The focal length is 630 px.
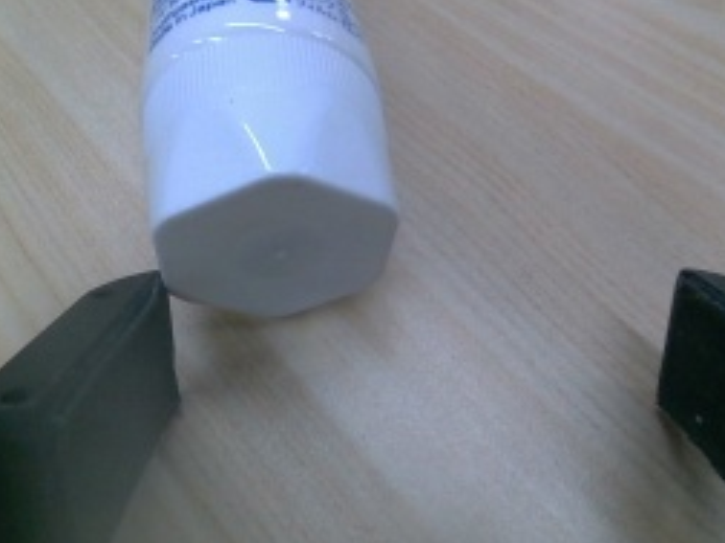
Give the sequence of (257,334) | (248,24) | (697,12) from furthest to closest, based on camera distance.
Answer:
(697,12)
(257,334)
(248,24)

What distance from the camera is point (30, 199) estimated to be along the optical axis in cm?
12.4

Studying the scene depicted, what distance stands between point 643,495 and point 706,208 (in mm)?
57

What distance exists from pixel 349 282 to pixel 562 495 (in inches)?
1.90

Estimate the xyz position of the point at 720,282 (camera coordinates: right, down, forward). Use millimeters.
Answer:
(47, 2, 82)

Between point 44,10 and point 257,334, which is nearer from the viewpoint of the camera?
point 257,334

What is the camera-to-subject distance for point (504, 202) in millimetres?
123

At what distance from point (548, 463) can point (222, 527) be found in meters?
0.05

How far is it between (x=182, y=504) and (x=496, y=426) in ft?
0.17

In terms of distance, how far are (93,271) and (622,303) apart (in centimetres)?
9.8

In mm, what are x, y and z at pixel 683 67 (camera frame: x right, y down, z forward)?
(72, -46, 139)

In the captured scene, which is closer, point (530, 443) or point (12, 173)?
point (530, 443)

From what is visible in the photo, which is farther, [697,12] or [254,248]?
[697,12]

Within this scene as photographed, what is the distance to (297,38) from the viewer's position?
0.302 feet

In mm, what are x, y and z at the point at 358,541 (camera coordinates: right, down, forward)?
(-1, 42, 97)

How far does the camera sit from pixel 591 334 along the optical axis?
0.361 feet

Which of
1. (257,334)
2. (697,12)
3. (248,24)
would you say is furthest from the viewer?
(697,12)

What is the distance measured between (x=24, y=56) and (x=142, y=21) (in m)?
0.03

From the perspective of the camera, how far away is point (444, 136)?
13.0cm

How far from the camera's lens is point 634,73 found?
138mm

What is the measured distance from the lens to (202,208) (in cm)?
8.3

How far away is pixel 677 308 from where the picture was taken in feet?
0.28

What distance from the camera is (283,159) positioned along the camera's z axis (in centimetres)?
8.2
